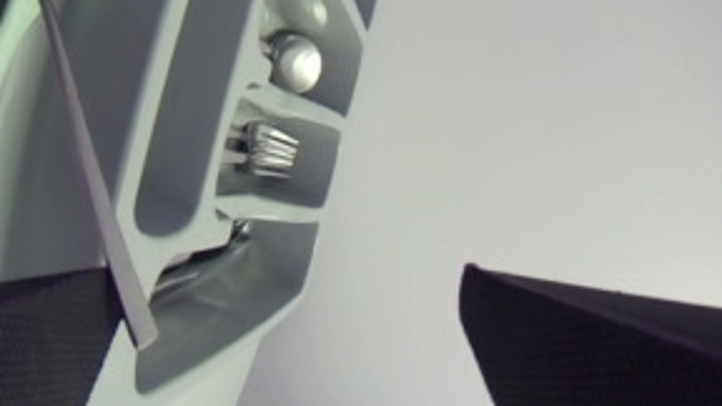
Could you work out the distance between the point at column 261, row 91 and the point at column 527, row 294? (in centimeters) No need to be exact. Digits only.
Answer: 24
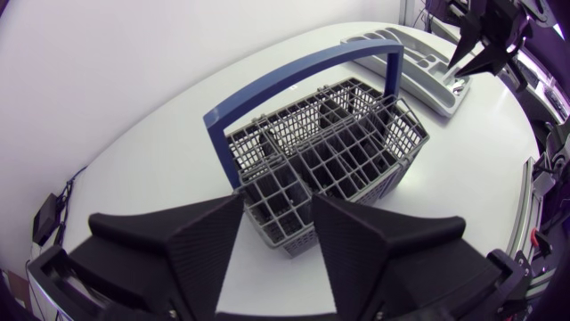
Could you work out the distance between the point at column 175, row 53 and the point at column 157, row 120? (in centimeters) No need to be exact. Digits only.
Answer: 20
